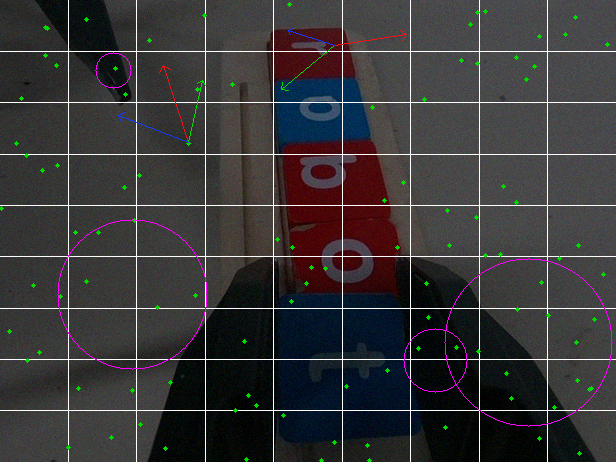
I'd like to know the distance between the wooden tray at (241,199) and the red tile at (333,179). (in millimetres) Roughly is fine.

31mm.

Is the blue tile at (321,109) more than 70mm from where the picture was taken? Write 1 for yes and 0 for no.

1

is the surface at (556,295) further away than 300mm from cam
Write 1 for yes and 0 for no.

0

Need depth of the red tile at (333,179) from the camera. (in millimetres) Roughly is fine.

128mm.

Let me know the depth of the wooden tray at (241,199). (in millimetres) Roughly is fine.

131mm.

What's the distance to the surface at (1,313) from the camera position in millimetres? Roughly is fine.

115mm.

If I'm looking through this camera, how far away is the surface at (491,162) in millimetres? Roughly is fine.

152mm.

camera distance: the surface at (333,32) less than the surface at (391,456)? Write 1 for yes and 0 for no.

0

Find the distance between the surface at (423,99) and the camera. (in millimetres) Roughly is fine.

168mm.

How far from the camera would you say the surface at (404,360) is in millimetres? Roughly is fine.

92mm.

